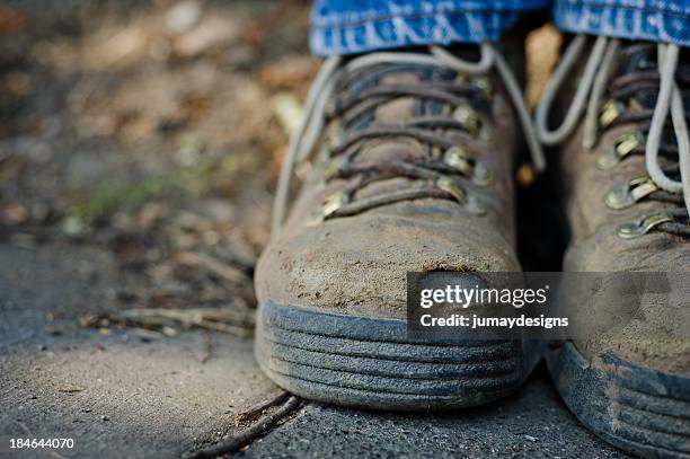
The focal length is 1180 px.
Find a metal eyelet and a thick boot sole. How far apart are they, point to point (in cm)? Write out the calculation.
Metal eyelet: pixel (643, 226), depth: about 48.4 cm
Thick boot sole: pixel (383, 362), depth: about 45.4 cm
Offset in the image plane: about 12.0 cm
Depth offset = 48.4 - 45.4 = 3.0 cm
Distance = sqrt(offset in the image plane^2 + depth offset^2) = sqrt(12.0^2 + 3.0^2) = 12.4 cm
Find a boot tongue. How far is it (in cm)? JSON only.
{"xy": [395, 120], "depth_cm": 53.9}
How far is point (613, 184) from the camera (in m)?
0.515
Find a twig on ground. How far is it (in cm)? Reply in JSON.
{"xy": [180, 319], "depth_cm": 56.2}
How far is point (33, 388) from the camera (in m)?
0.468
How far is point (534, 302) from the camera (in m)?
0.499
